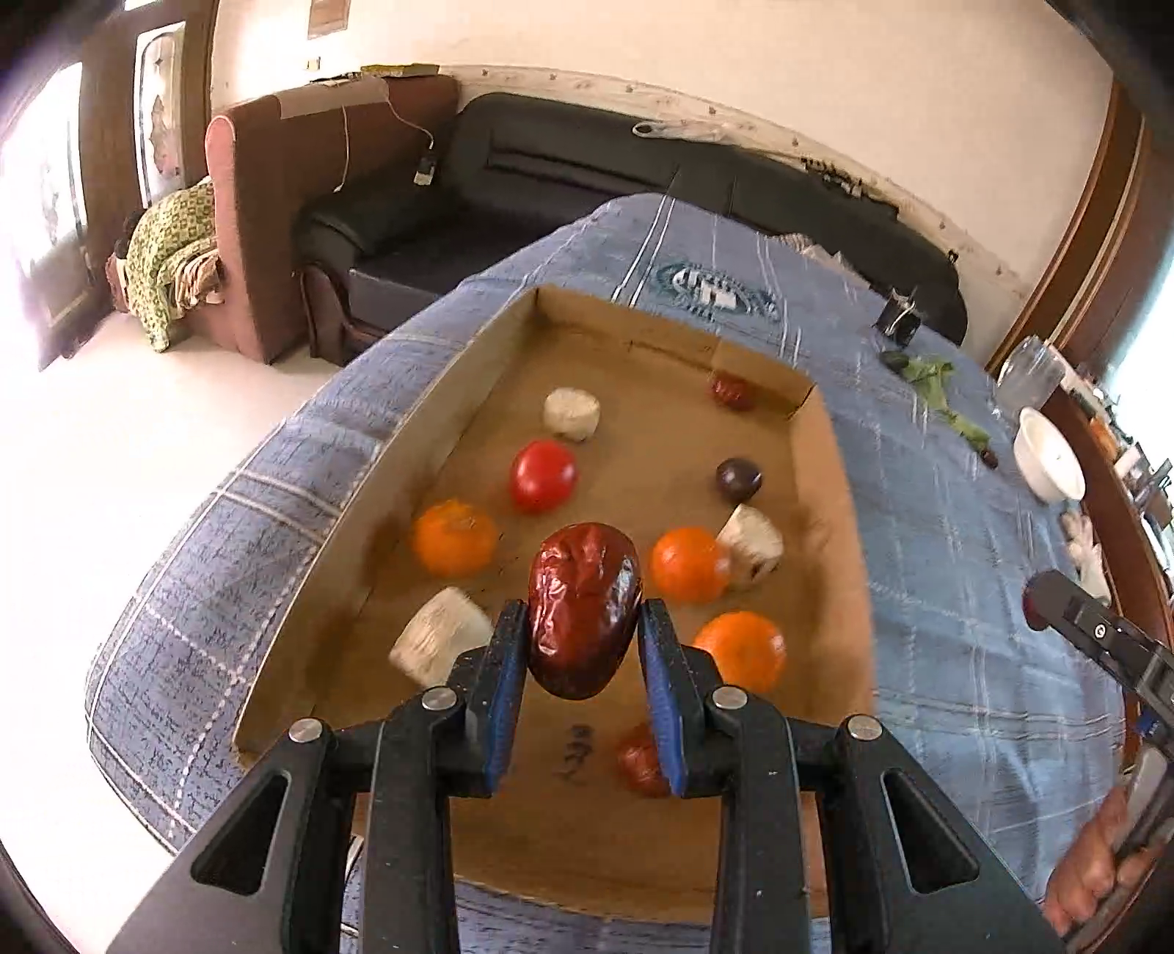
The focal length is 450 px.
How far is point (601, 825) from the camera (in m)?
0.123
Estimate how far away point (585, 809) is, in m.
0.126
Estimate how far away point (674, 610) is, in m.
0.180
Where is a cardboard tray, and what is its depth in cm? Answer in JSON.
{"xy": [564, 836], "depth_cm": 11.9}
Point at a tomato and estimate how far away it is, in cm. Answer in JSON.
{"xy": [544, 472], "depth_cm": 18.5}
